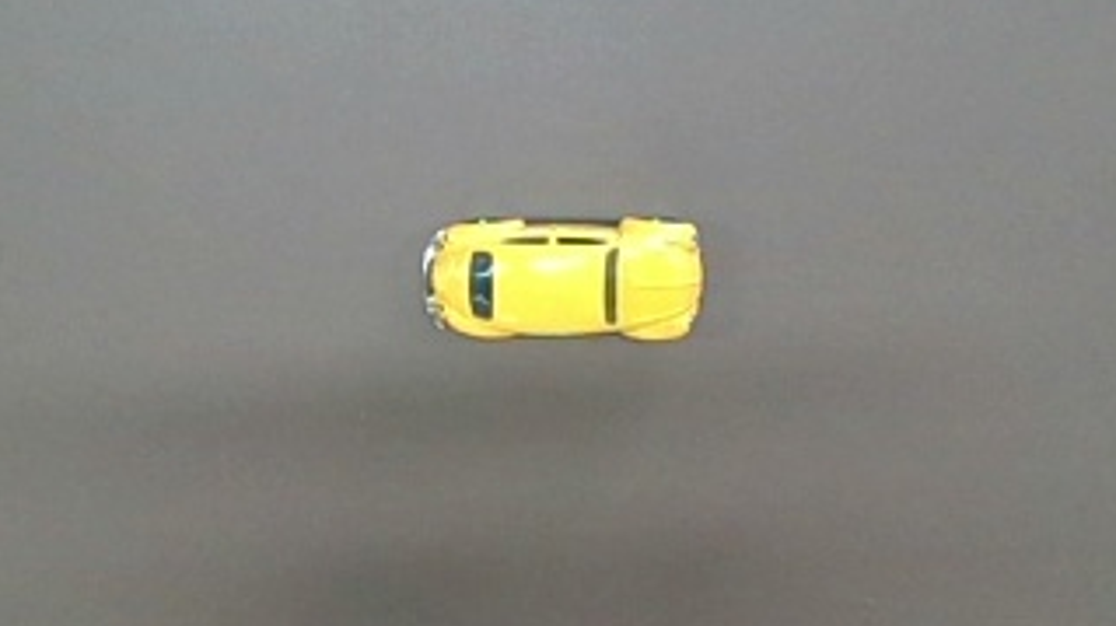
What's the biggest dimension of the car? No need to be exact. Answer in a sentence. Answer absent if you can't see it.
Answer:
The span of the car along its longest direction is 11cm.
